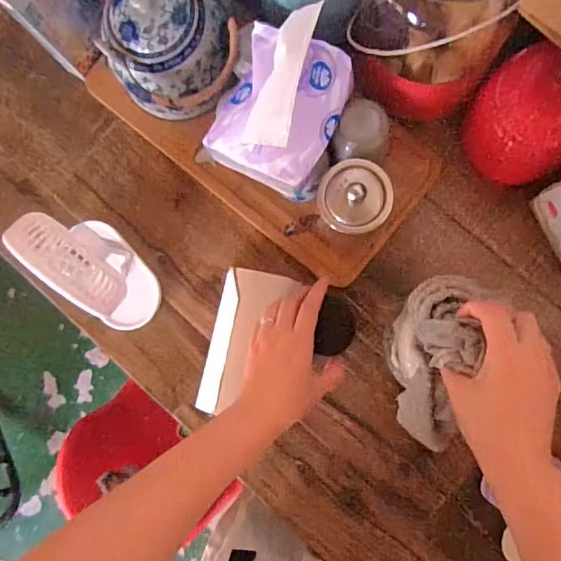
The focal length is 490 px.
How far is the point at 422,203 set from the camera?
0.578 m

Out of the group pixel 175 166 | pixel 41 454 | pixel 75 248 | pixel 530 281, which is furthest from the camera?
pixel 41 454

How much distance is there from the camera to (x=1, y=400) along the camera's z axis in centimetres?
142.4

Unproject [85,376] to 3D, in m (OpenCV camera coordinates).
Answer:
(-0.544, 0.274, 1.404)

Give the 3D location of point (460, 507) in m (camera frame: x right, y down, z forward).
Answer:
(0.208, 0.262, 0.548)

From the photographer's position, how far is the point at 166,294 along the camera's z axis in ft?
2.032

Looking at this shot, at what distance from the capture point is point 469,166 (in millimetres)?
565

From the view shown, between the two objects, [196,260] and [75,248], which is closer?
[75,248]

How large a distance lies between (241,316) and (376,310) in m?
0.161

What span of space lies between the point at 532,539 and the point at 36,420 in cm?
136.6

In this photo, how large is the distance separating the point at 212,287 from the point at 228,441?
228 millimetres

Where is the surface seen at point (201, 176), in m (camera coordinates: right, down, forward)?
(-0.096, -0.127, 0.619)

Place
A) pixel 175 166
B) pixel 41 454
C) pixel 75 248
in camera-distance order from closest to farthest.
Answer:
pixel 75 248, pixel 175 166, pixel 41 454

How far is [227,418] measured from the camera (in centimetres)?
44.8

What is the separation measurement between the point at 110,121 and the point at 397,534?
24.28 inches

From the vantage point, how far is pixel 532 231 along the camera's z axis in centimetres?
56.4

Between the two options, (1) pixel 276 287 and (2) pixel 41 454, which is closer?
(1) pixel 276 287

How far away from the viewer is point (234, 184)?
23.79 inches

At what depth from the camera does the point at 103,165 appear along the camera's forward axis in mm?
644

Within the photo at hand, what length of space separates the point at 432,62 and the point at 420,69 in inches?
0.51

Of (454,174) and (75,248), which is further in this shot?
(454,174)

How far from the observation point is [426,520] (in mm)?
561

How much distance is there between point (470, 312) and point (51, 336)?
4.326 ft
